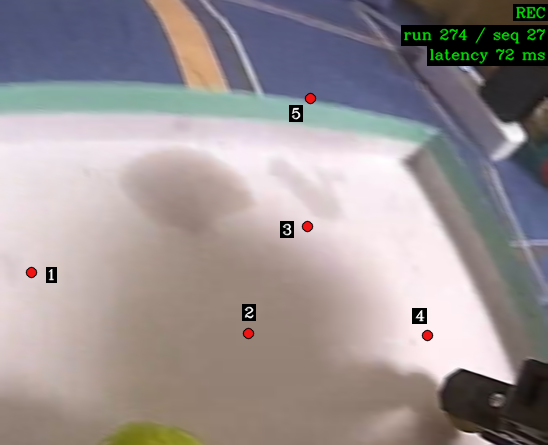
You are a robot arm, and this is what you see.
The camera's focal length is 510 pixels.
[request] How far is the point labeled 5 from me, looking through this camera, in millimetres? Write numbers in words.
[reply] three hundred twenty-two millimetres
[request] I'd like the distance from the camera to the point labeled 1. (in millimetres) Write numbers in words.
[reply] one hundred sixty-six millimetres
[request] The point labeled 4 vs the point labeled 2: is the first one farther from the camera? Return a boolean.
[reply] true
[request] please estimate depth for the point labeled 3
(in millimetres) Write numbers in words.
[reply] two hundred forty-seven millimetres
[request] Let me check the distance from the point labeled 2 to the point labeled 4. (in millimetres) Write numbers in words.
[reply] one hundred one millimetres
